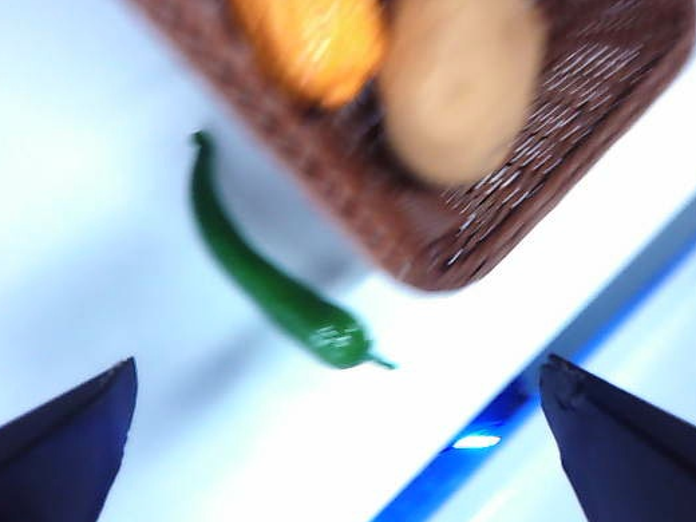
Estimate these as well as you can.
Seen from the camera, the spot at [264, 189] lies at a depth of 12.9 in.
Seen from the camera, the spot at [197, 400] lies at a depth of 12.2 in.
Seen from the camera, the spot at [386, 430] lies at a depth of 13.0 in.
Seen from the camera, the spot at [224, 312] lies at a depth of 12.4 in.
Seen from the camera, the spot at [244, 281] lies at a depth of 11.5 in.
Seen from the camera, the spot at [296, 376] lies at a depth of 12.7 in.
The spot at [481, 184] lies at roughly 11.7 in from the camera.
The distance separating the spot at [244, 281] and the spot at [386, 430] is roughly 4.5 in.
